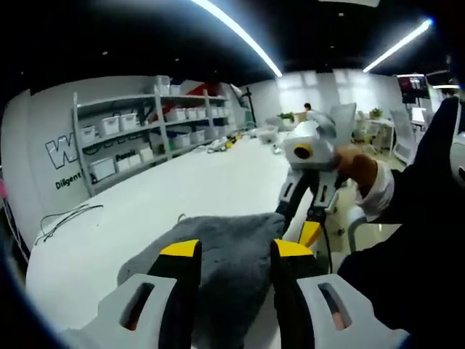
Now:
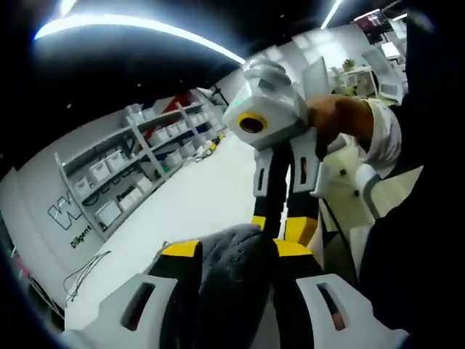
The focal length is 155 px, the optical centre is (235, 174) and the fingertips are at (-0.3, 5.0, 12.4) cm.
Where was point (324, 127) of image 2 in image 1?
[343, 170]
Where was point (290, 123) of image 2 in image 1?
[325, 161]
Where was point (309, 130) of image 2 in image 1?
[334, 169]
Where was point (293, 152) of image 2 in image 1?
[319, 180]
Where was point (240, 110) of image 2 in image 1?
[299, 141]
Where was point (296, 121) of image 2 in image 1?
[329, 161]
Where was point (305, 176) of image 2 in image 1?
[324, 197]
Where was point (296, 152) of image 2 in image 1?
[322, 180]
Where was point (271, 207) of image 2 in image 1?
[289, 211]
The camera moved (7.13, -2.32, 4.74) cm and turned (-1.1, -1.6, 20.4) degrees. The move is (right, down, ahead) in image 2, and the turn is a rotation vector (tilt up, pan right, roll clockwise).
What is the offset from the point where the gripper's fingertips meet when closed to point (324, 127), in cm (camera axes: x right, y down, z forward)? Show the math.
Match in image 1: (343, 170)
Lens distortion: too large to triangulate
Depth by eye ≈ 14.3 cm
Right of the camera ≈ 9.7 cm
Down from the camera ≈ -5.1 cm
From the fingertips = (right, down, depth) − fingertips = (9.7, -5.1, 14.3) − (-0.3, 5.0, 12.4) = (10.0, -10.1, 1.9) cm
Would the fingertips close on that exact spot? no
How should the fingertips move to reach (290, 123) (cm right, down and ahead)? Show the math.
Match in image 1: (325, 161)
Lens distortion: too large to triangulate
Depth by eye ≈ 13.3 cm
Right of the camera ≈ 5.2 cm
Down from the camera ≈ -4.8 cm
From the fingertips = (right, down, depth) − fingertips = (5.2, -4.8, 13.3) − (-0.3, 5.0, 12.4) = (5.5, -9.8, 0.9) cm
Would the fingertips close on that exact spot? no
